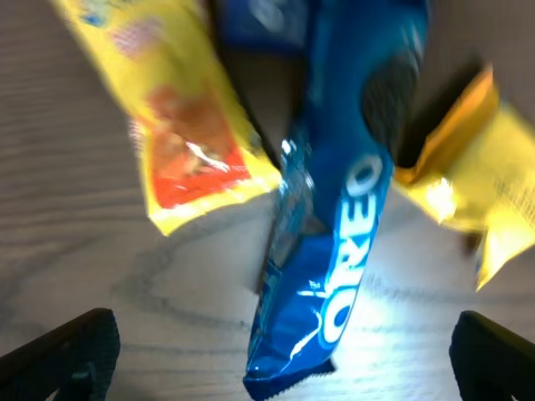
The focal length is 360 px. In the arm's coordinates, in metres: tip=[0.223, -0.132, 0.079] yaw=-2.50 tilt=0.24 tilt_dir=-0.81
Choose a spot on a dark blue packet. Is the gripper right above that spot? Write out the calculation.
Dark blue packet: pixel (366, 42)
Where the gripper would land: (283, 249)
Error right in the picture ~ 0.028 m
Error up in the picture ~ 0.081 m
Picture right, in the arm's axes = (cos(yaw), sin(yaw)) = (cos(-2.50), sin(-2.50)) = (-0.801, -0.598)
Picture up, in the arm's axes = (-sin(yaw), cos(yaw)) = (0.598, -0.801)
Move = error right * picture right + error up * picture up = 0.028 * (-0.801, -0.598) + 0.081 * (0.598, -0.801) = (0.026, -0.082) m
New position = tip + move = (0.223, -0.132) + (0.026, -0.082) = (0.249, -0.214) m
Length of the move = sqrt(0.026**2 + (-0.082)**2) = 0.086 m
Lined up (within 0.02 m)? 0.086 >= 0.02, so no
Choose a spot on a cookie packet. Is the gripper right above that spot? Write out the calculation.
Cookie packet: pixel (490, 182)
Where the gripper would land: (283, 249)
Error right in the picture ~ 0.086 m
Error up in the picture ~ 0.030 m
Picture right, in the arm's axes = (cos(yaw), sin(yaw)) = (cos(-2.50), sin(-2.50)) = (-0.801, -0.598)
Picture up, in the arm's axes = (-sin(yaw), cos(yaw)) = (0.598, -0.801)
Move = error right * picture right + error up * picture up = 0.086 * (-0.801, -0.598) + 0.030 * (0.598, -0.801) = (-0.051, -0.075) m
New position = tip + move = (0.223, -0.132) + (-0.051, -0.075) = (0.172, -0.207) m
Length of the move = sqrt((-0.051)**2 + (-0.075)**2) = 0.091 m
Lined up (within 0.02 m)? 0.091 >= 0.02, so no
